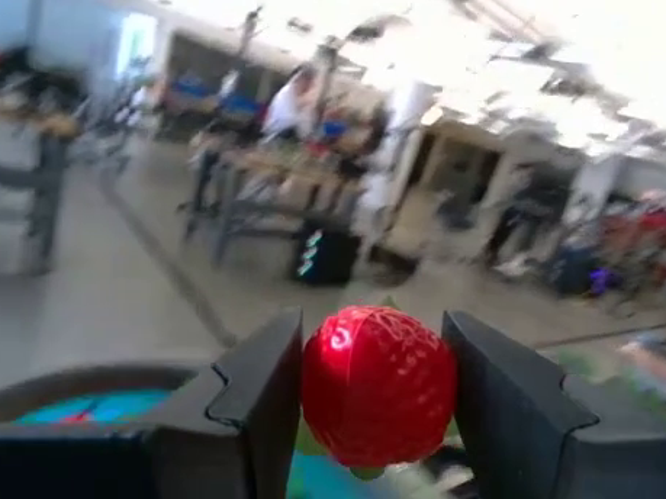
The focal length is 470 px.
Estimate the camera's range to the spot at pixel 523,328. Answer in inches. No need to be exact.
Approx. 160 in.
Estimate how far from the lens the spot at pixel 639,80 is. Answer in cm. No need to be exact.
Approx. 470 cm.
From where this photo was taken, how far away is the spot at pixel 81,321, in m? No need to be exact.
Approx. 2.39 m.
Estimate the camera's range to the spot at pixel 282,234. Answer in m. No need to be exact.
Approx. 4.23 m.
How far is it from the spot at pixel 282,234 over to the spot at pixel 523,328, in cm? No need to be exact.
Approx. 227 cm.
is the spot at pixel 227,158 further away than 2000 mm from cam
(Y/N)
Y.
